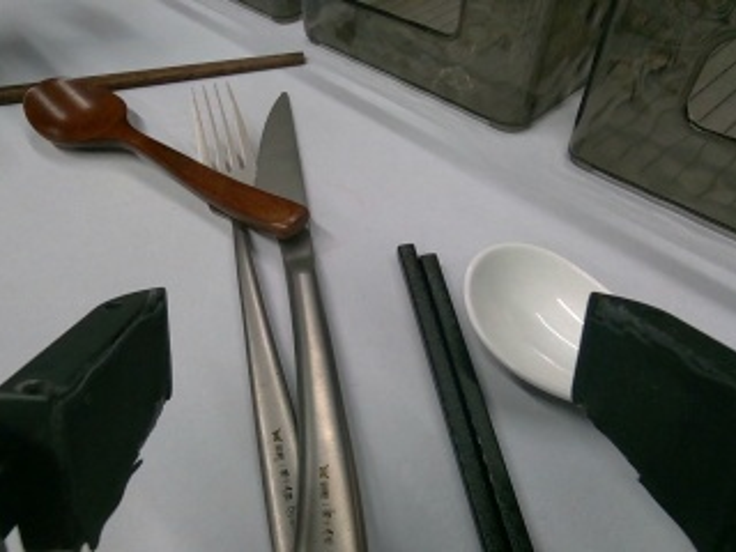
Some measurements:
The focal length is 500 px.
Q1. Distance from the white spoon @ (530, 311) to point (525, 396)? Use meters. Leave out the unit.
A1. 0.024

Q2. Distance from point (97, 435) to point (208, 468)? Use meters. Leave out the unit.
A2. 0.077

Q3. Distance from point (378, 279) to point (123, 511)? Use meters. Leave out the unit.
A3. 0.101

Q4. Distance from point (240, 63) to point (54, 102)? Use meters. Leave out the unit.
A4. 0.097

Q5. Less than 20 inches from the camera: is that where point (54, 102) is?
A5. yep

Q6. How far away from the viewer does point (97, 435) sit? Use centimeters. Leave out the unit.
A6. 6.1

